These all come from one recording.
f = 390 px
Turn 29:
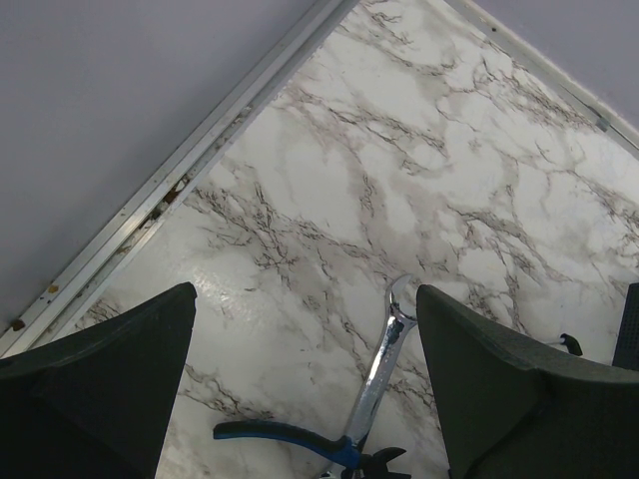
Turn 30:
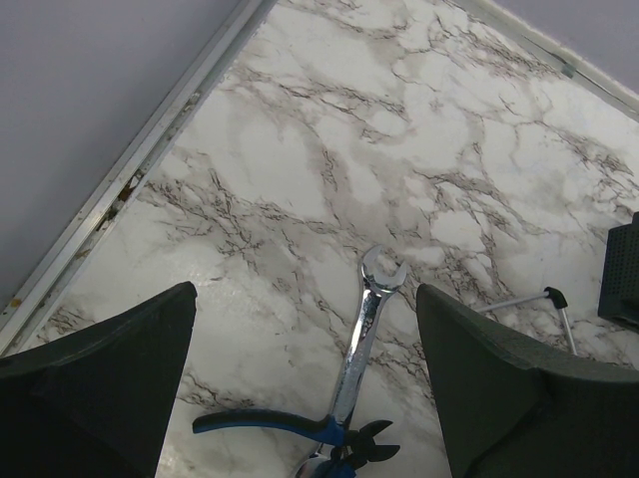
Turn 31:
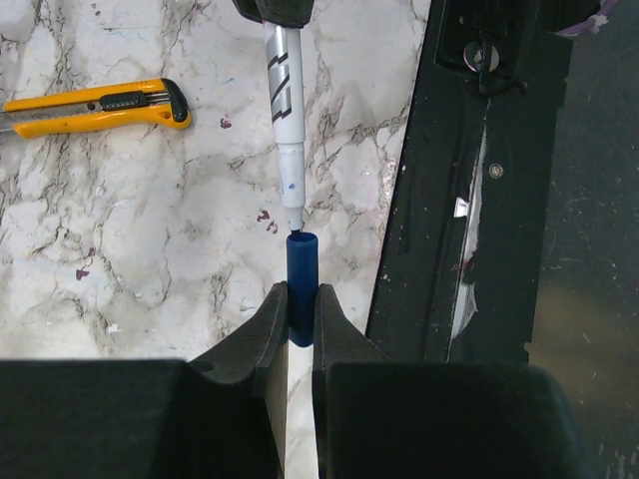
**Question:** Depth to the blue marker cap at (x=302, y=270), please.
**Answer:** roughly 13.4 centimetres

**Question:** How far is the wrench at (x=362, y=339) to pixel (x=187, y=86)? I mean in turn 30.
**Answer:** roughly 28.2 centimetres

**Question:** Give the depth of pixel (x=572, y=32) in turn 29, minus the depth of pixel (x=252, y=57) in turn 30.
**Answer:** 7.8 centimetres

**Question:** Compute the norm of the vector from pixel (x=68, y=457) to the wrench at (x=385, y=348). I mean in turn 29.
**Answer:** roughly 29.0 centimetres

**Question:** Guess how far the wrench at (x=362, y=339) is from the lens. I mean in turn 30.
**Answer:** roughly 33.1 centimetres

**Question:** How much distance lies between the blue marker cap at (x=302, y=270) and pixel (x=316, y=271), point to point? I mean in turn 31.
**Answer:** roughly 0.6 centimetres

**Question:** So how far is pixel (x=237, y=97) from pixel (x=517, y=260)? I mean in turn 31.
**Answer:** roughly 25.5 centimetres

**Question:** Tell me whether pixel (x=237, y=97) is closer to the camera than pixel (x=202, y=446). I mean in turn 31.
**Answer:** no

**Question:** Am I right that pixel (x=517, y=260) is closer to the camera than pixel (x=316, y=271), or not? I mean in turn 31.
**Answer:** no

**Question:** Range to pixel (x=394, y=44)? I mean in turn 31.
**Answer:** roughly 32.6 centimetres

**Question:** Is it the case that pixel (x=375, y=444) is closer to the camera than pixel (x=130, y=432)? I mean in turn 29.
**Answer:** no

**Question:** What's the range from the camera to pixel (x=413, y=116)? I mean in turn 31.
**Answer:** roughly 31.8 centimetres

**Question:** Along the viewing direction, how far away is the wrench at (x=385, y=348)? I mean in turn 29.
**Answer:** roughly 34.2 centimetres

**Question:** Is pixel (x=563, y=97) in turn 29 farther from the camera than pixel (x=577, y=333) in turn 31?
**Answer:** yes

